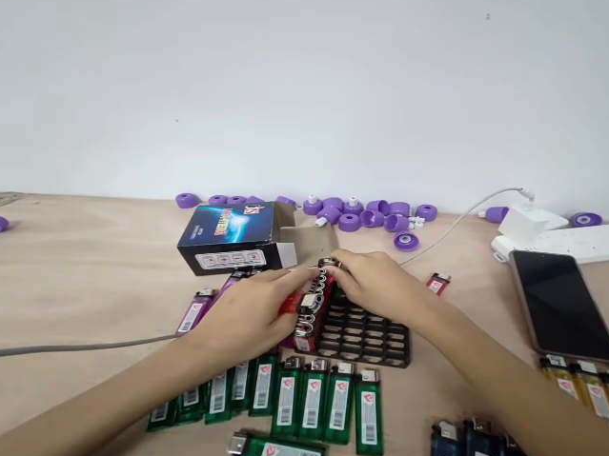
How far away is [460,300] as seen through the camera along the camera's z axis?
37.1cm

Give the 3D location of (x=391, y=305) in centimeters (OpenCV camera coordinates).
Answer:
(8.2, 9.7, 27.5)

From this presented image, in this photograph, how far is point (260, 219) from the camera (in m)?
0.427

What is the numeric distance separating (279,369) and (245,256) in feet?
0.594

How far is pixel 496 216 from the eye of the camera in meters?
0.492

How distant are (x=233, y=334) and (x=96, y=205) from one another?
1.875 ft

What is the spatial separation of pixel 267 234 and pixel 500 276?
337 millimetres

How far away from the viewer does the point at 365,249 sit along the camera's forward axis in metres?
0.465

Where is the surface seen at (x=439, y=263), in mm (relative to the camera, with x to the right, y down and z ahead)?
(203, 70, 429)

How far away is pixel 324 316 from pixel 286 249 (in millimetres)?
121

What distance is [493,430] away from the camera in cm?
24.3

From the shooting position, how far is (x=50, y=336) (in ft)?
1.238

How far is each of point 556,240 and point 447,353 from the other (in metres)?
0.344

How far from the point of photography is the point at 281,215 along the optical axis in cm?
50.5

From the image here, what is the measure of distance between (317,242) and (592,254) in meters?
0.406

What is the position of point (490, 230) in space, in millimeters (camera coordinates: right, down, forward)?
(324, 7, 489)

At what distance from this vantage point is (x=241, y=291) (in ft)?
0.880

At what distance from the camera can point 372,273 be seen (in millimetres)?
295
